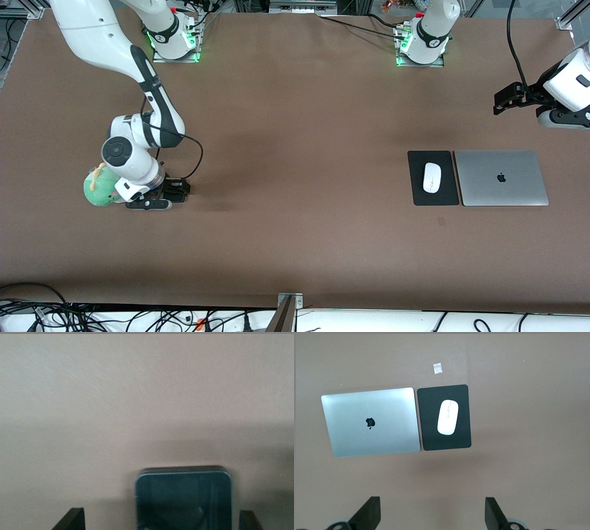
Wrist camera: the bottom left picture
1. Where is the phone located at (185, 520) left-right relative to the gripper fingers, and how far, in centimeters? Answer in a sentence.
Measured left/right from the fingertips, the phone located at (185, 520) sits 1.4 centimeters right.
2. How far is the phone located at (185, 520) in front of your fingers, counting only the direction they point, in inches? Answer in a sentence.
Projected onto the approach axis, the distance from the fingertips to the phone located at (185, 520) comes to 1.4 inches.
